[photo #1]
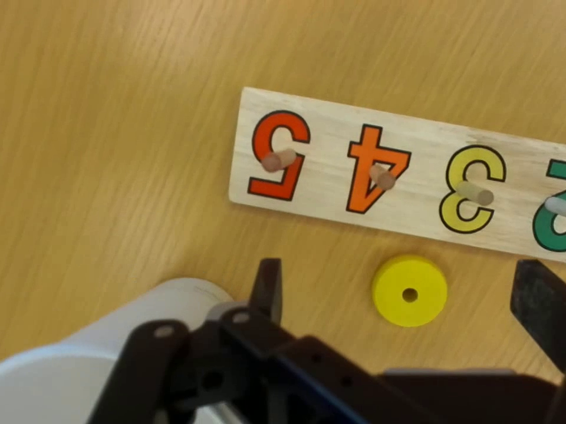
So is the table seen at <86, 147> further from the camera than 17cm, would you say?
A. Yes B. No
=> A
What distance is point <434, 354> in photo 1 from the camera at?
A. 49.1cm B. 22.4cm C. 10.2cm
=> B
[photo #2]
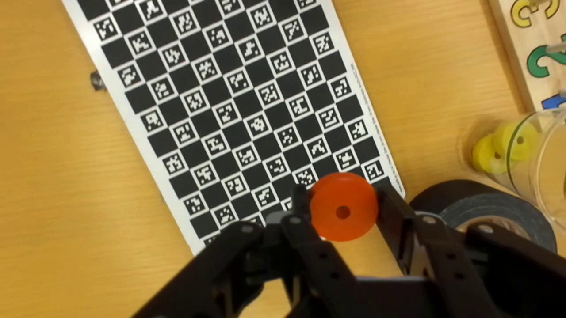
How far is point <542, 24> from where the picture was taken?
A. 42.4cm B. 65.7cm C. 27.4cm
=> C
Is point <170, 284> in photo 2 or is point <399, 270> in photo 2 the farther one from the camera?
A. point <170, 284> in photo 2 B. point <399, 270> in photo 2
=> B
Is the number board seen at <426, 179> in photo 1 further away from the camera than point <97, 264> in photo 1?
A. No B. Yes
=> A
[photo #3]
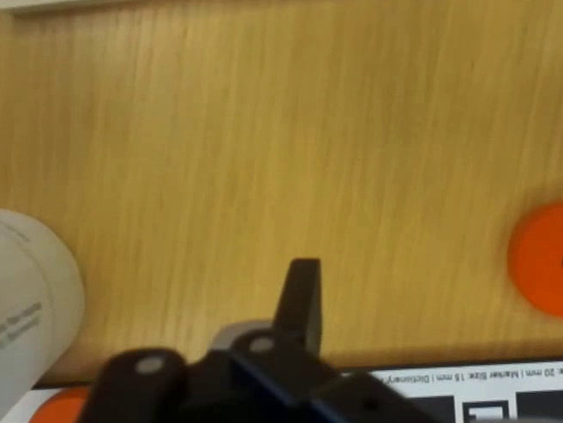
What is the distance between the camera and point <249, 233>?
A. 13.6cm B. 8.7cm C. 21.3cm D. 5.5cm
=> C
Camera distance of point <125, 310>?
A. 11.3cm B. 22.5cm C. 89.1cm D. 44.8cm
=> B
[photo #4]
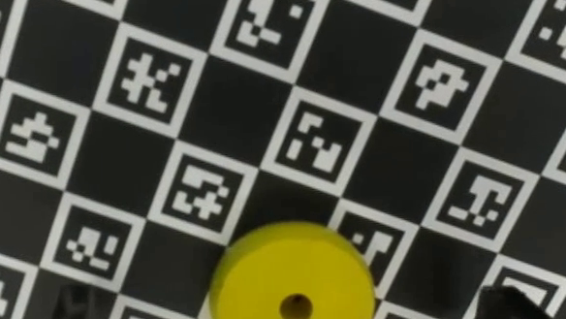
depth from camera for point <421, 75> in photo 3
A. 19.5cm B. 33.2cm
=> A
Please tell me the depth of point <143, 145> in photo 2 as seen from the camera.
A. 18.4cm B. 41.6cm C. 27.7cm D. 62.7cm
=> C
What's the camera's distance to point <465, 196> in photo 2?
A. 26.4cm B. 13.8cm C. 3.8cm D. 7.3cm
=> A
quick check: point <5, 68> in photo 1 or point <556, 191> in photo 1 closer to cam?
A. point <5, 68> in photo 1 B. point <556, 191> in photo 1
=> B
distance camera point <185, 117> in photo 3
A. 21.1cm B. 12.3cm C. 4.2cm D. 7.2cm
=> A
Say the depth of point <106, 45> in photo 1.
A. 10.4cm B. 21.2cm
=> B
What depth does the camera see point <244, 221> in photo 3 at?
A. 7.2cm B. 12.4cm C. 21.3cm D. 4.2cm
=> C
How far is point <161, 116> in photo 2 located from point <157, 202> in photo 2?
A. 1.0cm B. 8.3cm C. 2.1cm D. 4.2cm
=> B
